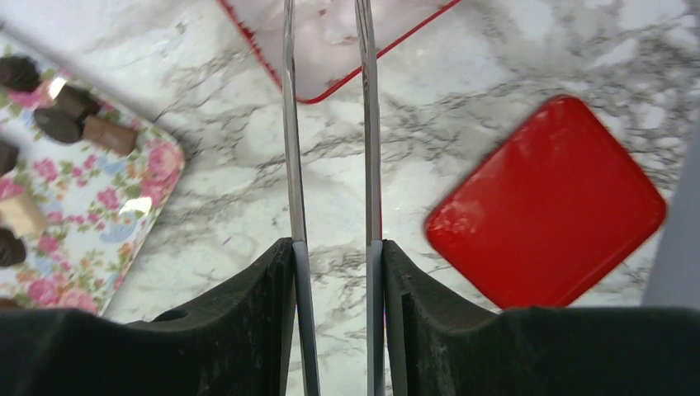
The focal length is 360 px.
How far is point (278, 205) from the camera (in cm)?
33.4
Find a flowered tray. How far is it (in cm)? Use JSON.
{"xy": [101, 191], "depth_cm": 31.4}
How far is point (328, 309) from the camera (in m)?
0.375
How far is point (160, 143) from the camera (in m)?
0.305
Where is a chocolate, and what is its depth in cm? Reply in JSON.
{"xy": [103, 132], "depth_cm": 28.2}
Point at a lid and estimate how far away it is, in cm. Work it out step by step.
Position in the image: (555, 209)
Endpoints: (475, 284), (620, 147)
Size in pixels = sqrt((620 - 475)^2 + (284 - 147)^2) = 199 px
Actual size: about 18.8 cm
Depth = focal length * actual size / size in pixels = 360 * 18.8 / 199 = 34.0 cm
